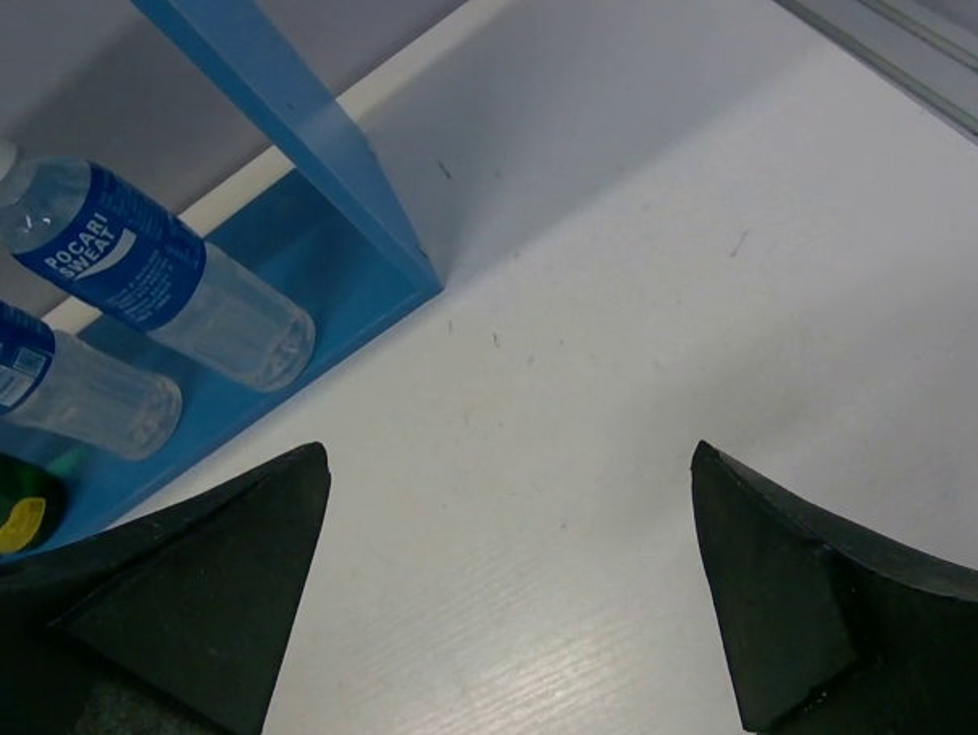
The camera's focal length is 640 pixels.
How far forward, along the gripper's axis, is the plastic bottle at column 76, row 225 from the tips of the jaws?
Close to 160 millimetres.

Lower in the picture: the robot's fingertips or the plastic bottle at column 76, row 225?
The robot's fingertips are lower in the picture.

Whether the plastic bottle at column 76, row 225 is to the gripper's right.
No.

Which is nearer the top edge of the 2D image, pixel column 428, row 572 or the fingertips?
The fingertips are closer to the top edge than pixel column 428, row 572.

